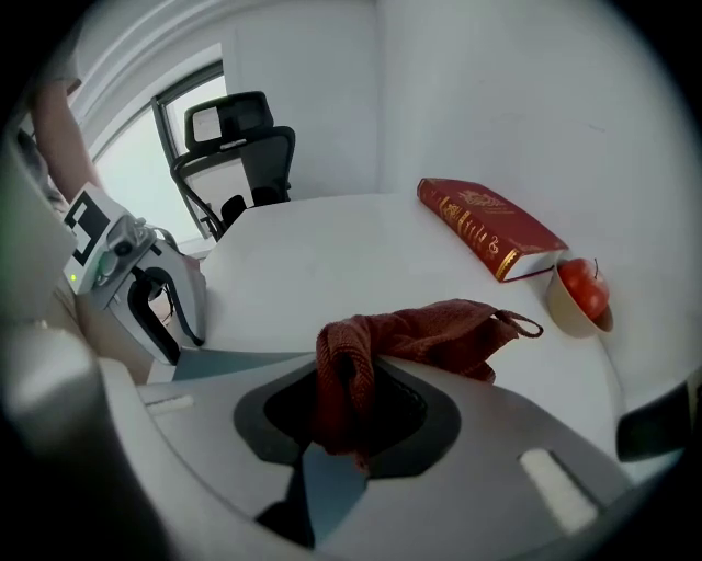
**From where this photo was taken, how far away is the can? (Unit: cm)**
Can not visible.

**Estimate the camera's range to the spot at [420, 141]. (Unit: cm)**
53.7 centimetres.

**What is the distance between the camera and the cloth? (Unit: cm)**
10.3 centimetres.

